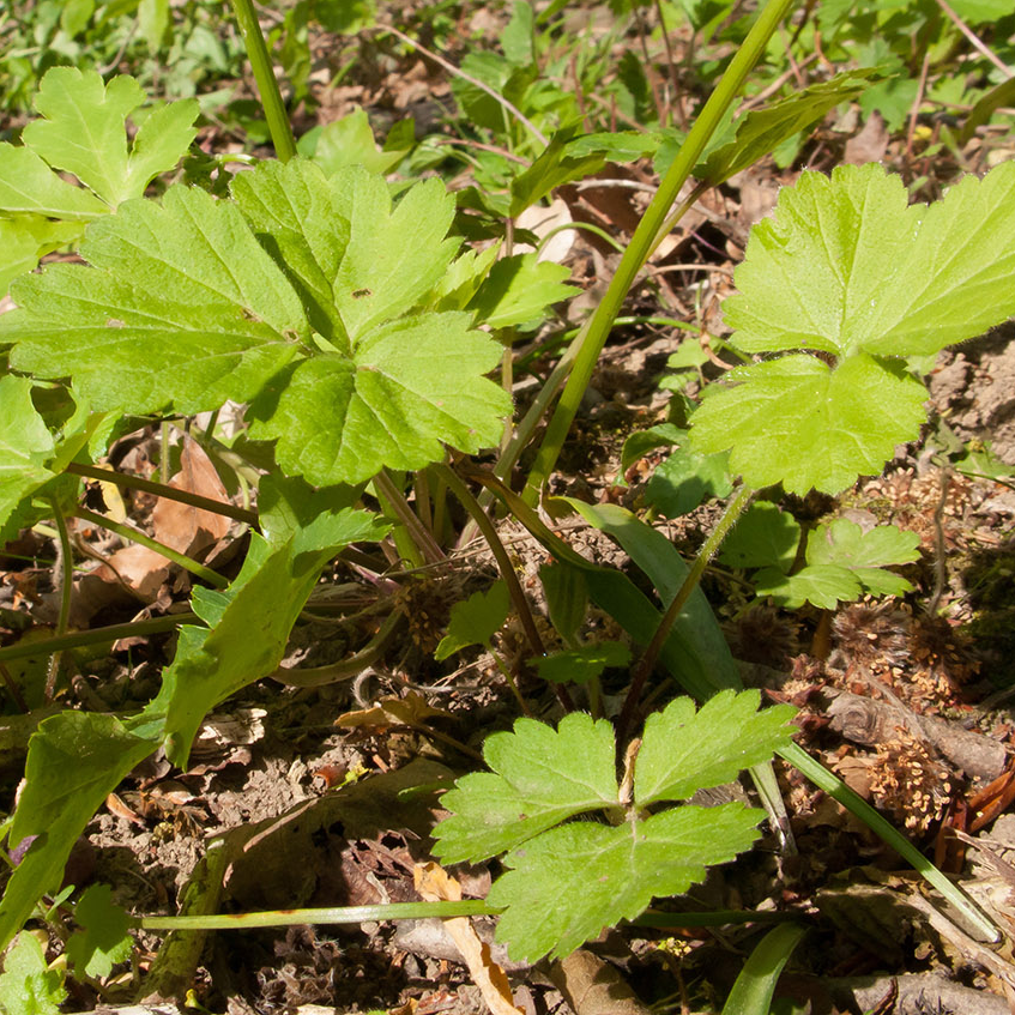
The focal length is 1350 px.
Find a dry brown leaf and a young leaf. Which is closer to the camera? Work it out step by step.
Dry brown leaf: pixel (176, 526), depth ~ 34.5 cm
Young leaf: pixel (919, 255), depth ~ 24.1 cm
Comparison: 24.1 < 34.5
Closer: young leaf
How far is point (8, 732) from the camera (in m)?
0.308
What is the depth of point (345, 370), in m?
0.238
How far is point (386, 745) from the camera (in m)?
0.297
